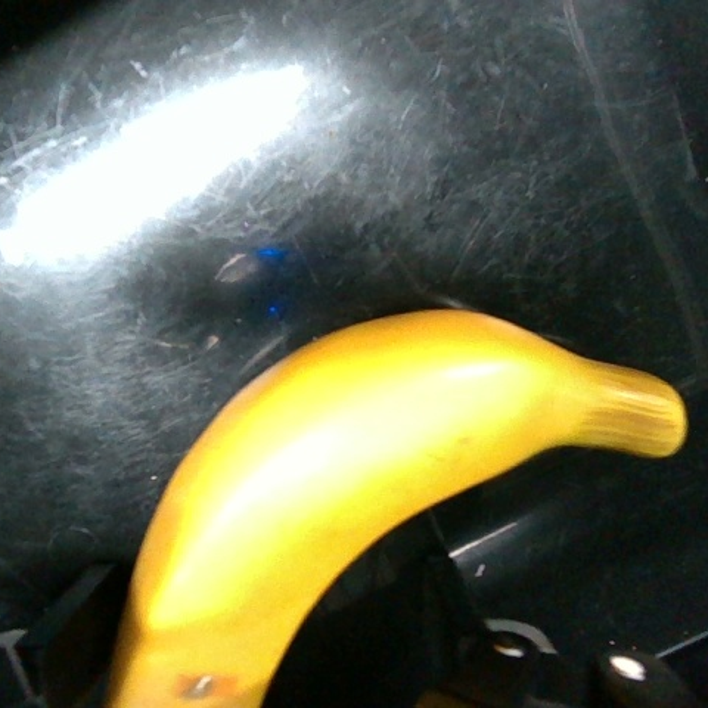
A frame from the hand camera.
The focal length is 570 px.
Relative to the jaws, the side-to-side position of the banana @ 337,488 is 1.5 cm right.
